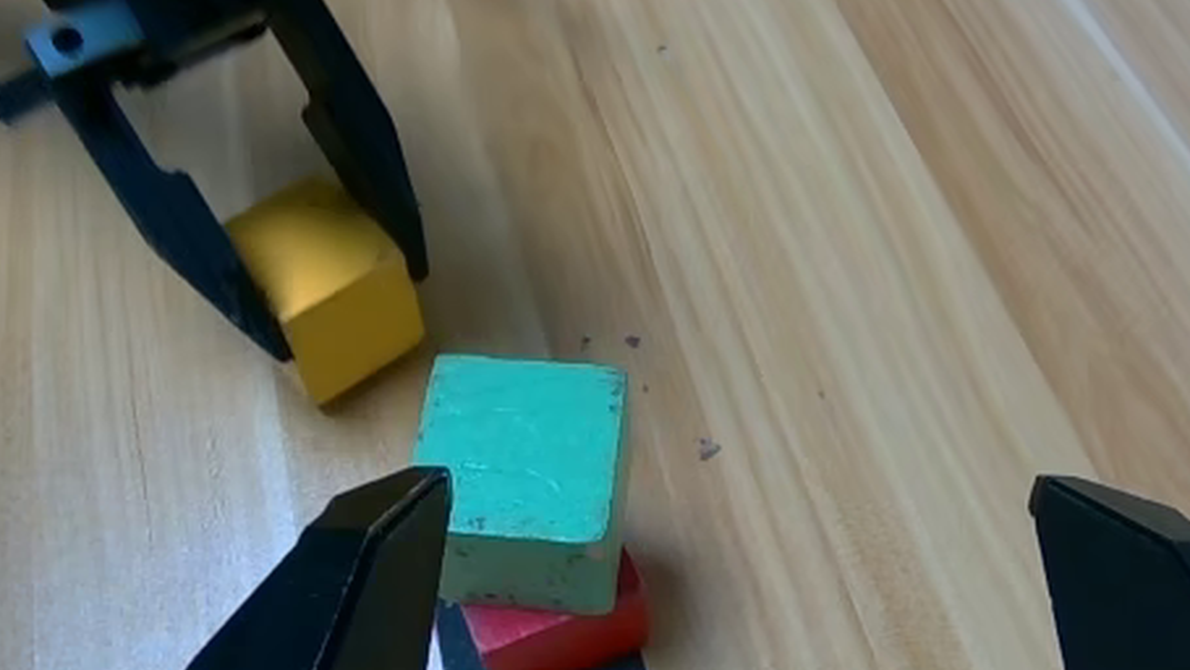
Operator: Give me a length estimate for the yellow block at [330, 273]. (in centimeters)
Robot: 5.6 centimetres
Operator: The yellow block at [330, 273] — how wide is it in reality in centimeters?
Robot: 3.6 centimetres
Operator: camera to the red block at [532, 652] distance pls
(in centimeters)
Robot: 23.7 centimetres
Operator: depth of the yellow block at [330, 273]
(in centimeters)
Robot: 28.0 centimetres
